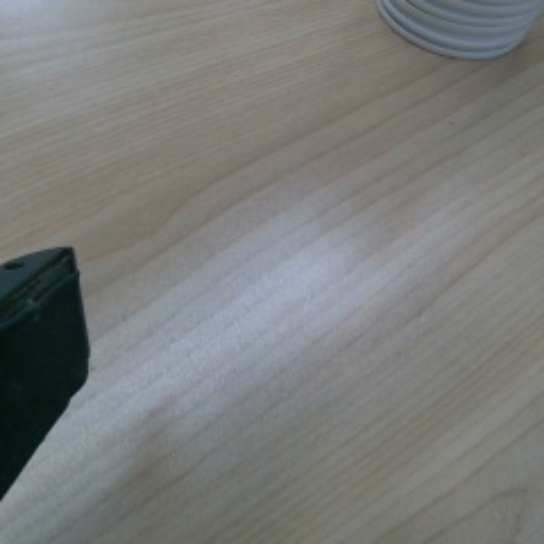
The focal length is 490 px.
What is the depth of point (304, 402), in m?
0.137
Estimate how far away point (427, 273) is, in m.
0.160
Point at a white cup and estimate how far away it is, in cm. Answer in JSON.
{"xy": [468, 28], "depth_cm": 19.9}
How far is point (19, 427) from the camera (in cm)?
7.1
